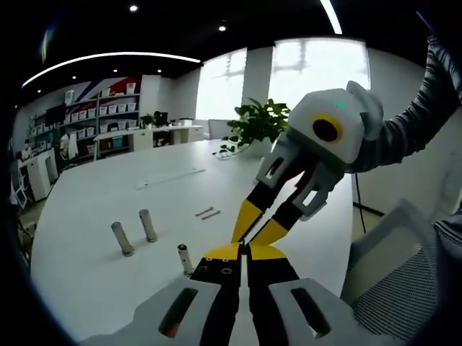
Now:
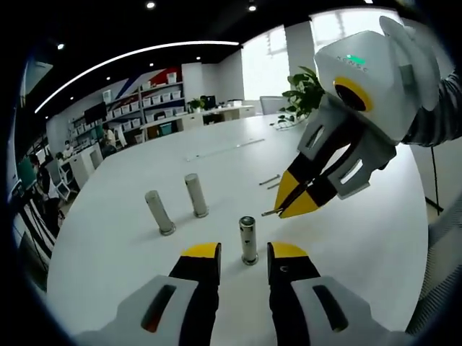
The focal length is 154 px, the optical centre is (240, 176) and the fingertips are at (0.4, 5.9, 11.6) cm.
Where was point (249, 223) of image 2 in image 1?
[183, 249]
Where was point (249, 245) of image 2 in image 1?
[186, 263]
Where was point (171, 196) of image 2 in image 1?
[127, 222]
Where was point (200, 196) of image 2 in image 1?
[150, 225]
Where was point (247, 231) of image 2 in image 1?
[184, 254]
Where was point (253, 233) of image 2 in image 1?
[187, 255]
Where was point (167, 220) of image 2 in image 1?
[128, 244]
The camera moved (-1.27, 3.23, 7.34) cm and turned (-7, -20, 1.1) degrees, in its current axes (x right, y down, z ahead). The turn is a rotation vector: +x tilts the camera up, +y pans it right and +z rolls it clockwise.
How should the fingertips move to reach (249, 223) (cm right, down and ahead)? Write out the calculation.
Same point in image 1: (183, 249)
Lens distortion: too large to triangulate
Depth ≈ 12.1 cm
Right of the camera ≈ 0.7 cm
Down from the camera ≈ 3.9 cm
Offset = (right, down, depth) - fingertips = (0.7, 3.9, 12.1) - (0.4, 5.9, 11.6) = (0.3, -2.0, 0.5) cm
Between the fingers? no
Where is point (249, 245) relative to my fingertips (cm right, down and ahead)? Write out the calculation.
Same point in image 1: (186, 263)
Lens distortion: too large to triangulate
Depth ≈ 13.2 cm
Right of the camera ≈ 0.9 cm
Down from the camera ≈ 6.5 cm
Offset = (right, down, depth) - fingertips = (0.9, 6.5, 13.2) - (0.4, 5.9, 11.6) = (0.5, 0.6, 1.6) cm
Between the fingers? no
